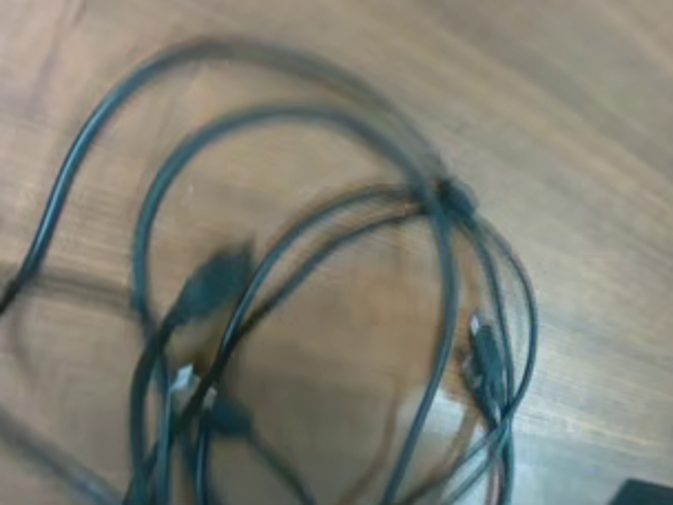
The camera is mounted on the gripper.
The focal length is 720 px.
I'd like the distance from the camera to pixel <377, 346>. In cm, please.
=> 28.8
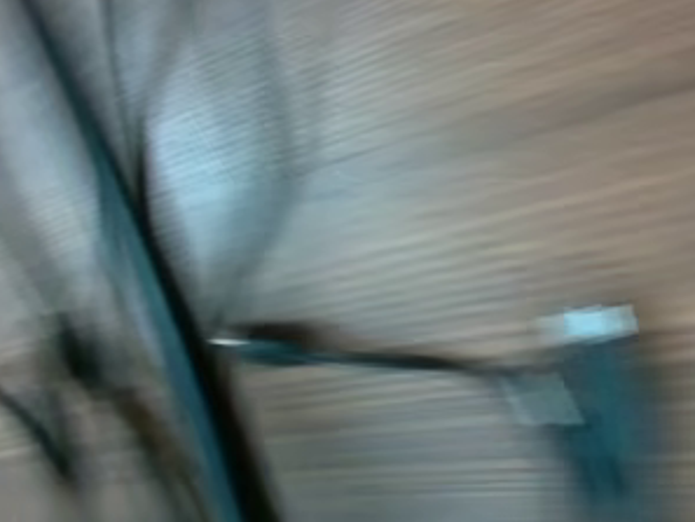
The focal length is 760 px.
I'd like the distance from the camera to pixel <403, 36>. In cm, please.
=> 17.3
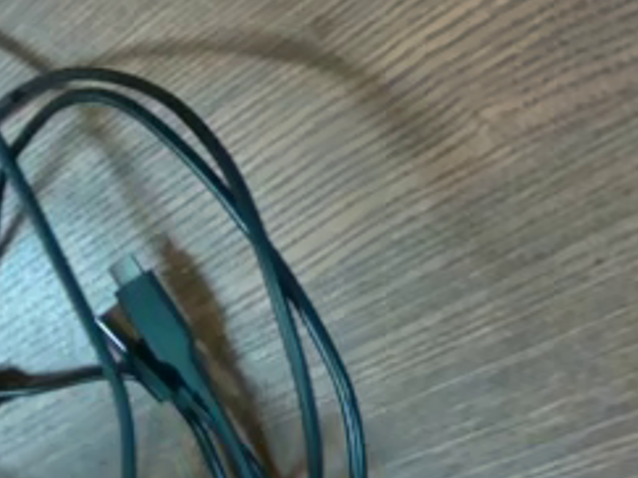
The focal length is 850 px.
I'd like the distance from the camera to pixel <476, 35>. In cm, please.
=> 20.3
